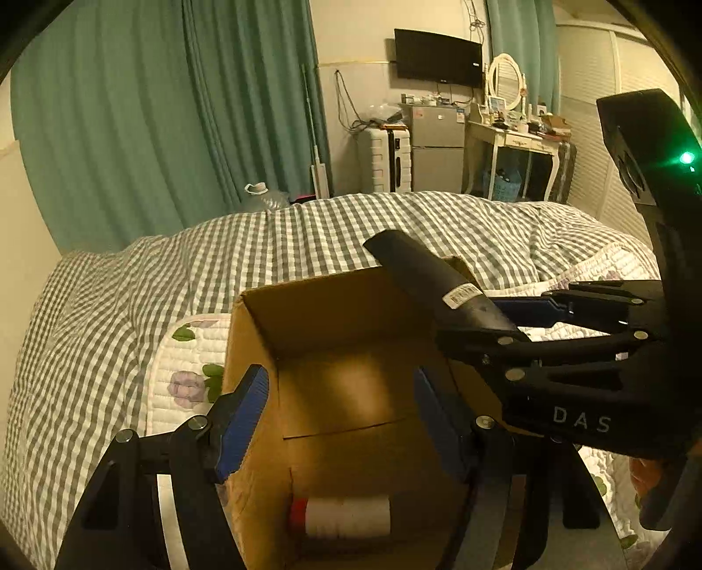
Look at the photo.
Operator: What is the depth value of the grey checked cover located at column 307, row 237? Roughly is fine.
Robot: 0.41 metres.
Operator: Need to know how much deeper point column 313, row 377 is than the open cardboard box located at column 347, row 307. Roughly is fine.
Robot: 0.03 metres.
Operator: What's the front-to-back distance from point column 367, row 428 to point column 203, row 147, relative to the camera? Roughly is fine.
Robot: 1.38 metres.
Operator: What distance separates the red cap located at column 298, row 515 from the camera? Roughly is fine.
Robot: 0.16 metres.
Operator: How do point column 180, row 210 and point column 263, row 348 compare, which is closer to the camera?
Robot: Point column 263, row 348.
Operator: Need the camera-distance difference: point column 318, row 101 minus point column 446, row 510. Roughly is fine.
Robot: 1.44 metres.
